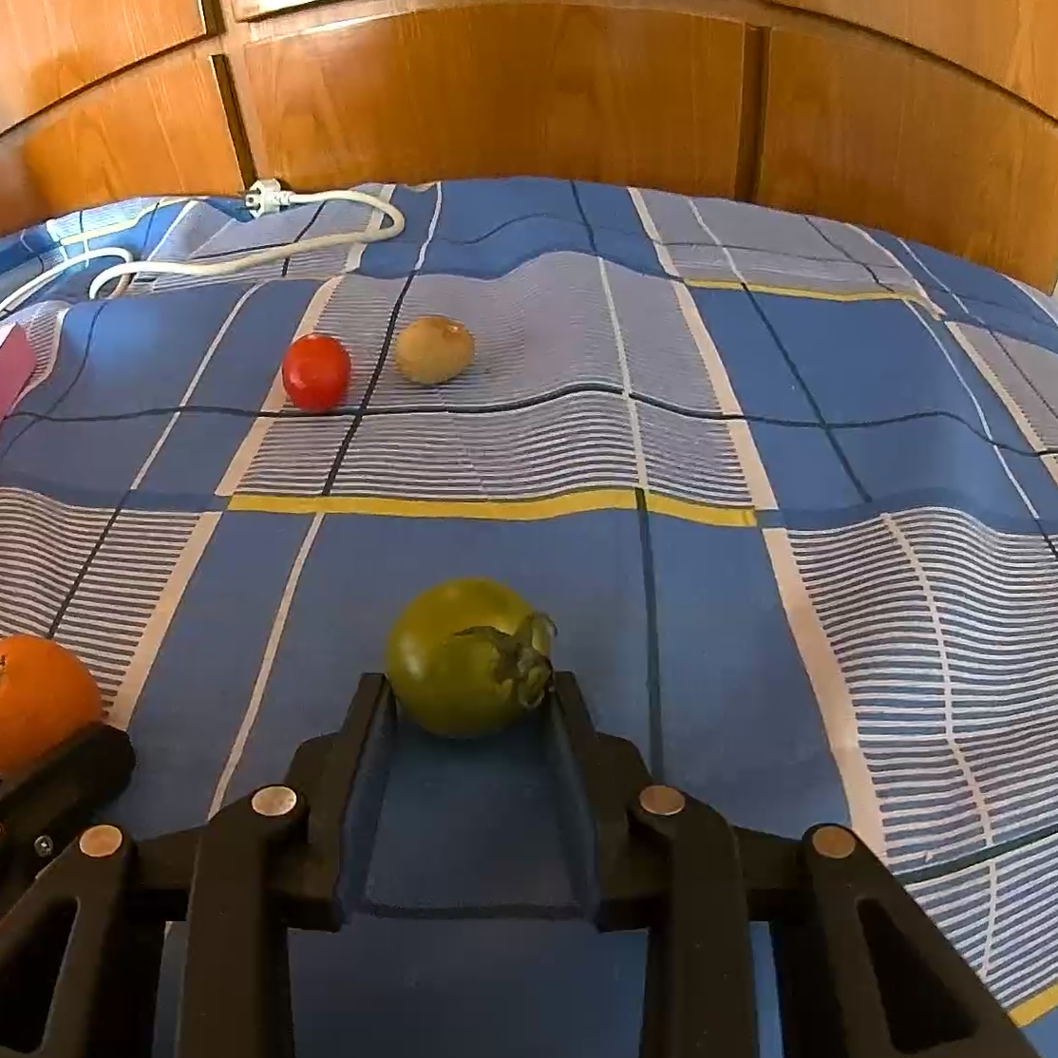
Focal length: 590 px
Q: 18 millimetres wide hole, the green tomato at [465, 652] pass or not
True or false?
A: false
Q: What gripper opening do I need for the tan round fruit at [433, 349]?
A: 28 millimetres
